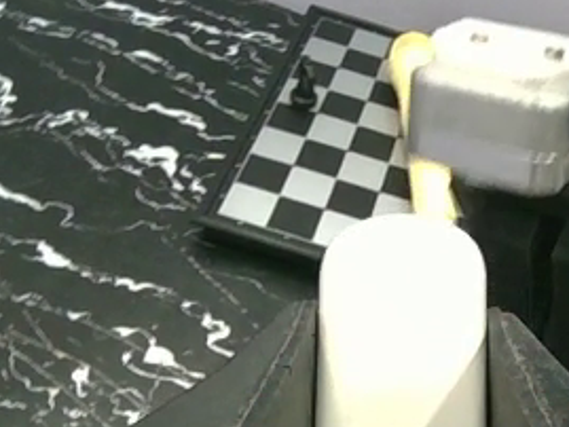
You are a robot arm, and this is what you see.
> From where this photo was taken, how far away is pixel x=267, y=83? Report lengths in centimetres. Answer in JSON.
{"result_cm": 76.5}
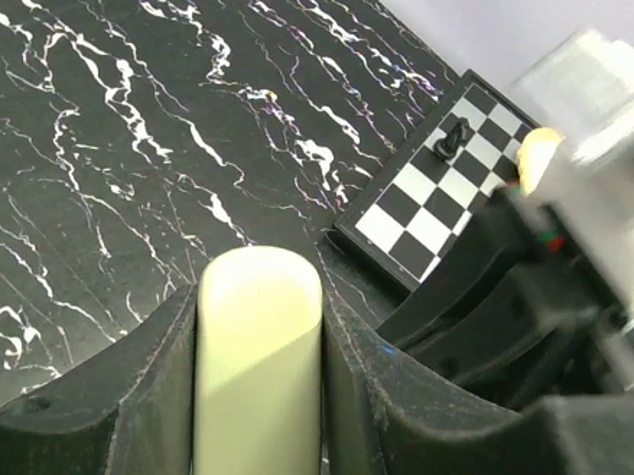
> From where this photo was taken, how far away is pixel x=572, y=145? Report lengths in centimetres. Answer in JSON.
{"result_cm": 14.9}
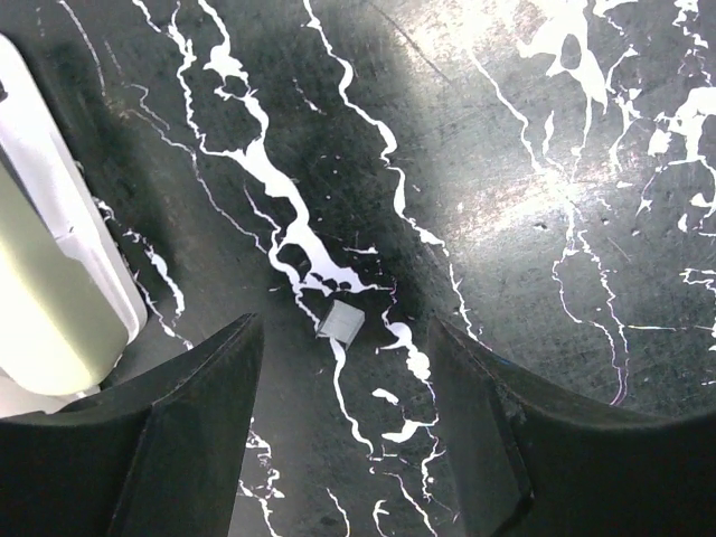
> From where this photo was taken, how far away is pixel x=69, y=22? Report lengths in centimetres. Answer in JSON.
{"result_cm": 12.5}
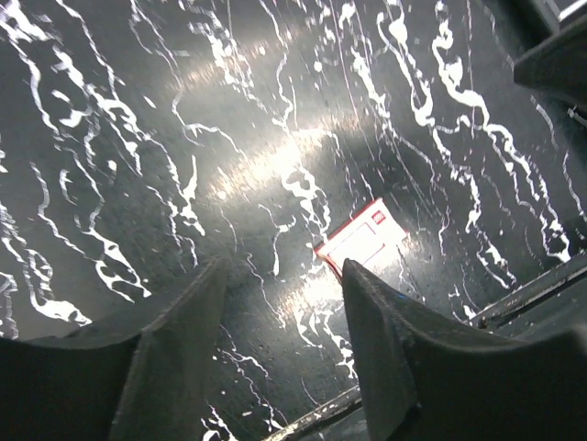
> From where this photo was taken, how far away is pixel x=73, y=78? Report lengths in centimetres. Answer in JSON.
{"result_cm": 28.6}
